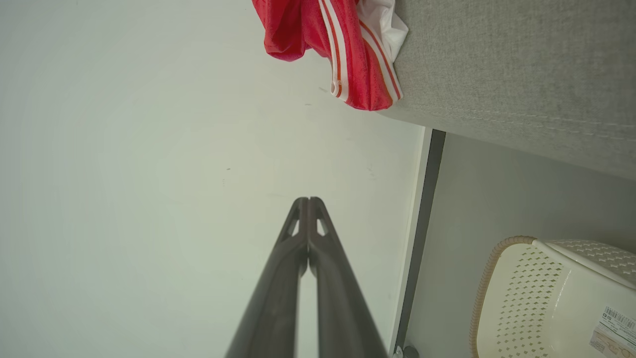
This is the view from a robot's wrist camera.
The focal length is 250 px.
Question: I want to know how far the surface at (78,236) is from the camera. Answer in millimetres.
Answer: around 618 mm

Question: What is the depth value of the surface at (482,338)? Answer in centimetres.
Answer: around 43.9 cm

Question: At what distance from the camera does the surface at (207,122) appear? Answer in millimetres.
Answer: around 560 mm

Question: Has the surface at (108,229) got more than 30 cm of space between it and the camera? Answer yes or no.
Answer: yes

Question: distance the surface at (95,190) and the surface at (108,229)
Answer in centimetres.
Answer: around 11.7 cm

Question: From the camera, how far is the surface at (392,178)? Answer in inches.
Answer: around 26.8 in

